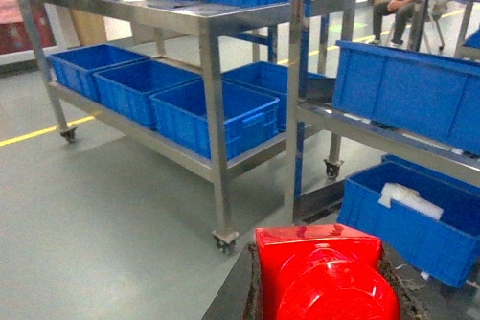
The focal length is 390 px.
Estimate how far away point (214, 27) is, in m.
1.09
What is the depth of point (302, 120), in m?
1.08
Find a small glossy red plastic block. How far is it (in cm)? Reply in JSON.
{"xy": [331, 308], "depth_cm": 7.2}
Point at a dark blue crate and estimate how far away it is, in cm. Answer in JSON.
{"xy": [189, 123], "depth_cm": 140.4}
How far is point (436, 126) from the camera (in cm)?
88.6
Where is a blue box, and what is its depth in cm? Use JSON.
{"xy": [445, 247], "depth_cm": 106.4}
